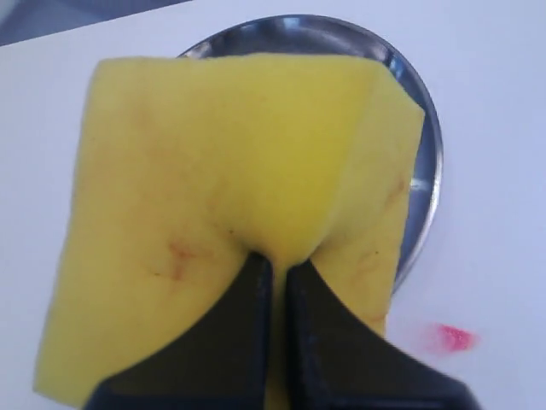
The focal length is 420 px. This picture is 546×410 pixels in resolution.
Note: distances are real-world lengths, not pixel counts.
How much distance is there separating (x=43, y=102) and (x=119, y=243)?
0.355 meters

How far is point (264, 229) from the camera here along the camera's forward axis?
12.5 cm

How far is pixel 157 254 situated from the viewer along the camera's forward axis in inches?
5.67

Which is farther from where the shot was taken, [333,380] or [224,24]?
[224,24]

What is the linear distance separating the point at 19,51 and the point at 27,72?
0.157 feet

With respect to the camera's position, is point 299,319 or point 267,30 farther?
point 267,30

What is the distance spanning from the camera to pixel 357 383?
56mm

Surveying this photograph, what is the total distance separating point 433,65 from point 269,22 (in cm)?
13.2

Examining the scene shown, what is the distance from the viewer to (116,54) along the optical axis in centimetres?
42.8

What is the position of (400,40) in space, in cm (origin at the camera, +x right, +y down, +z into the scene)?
(9.4, -10.8, 30.9)

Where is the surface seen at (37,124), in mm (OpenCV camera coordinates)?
(-236, -64, 426)

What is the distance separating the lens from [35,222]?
0.366 meters

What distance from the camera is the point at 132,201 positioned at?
0.497 ft

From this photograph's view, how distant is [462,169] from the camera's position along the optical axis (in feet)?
0.833

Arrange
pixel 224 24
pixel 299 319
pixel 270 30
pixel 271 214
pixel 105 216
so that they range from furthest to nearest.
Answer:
pixel 224 24 → pixel 270 30 → pixel 105 216 → pixel 271 214 → pixel 299 319

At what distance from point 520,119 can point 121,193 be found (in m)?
0.231

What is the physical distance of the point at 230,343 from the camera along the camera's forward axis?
70mm
